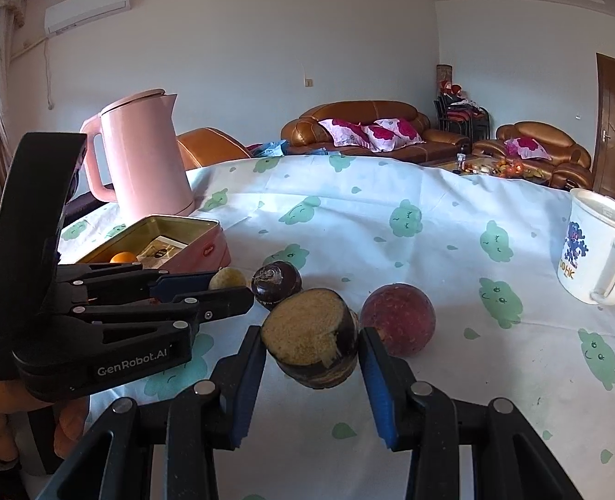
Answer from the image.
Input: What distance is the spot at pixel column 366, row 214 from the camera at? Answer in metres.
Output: Approximately 0.372 metres.
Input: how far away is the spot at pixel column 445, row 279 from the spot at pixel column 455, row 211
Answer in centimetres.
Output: The distance is about 12.8 centimetres.
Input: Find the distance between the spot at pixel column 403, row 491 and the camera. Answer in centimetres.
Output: It's roughly 9.9 centimetres from the lens.
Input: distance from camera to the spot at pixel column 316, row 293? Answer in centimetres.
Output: It's 11.7 centimetres away.
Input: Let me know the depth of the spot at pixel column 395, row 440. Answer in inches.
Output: The depth is 2.3 inches.
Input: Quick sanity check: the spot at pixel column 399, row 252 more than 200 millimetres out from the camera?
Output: Yes
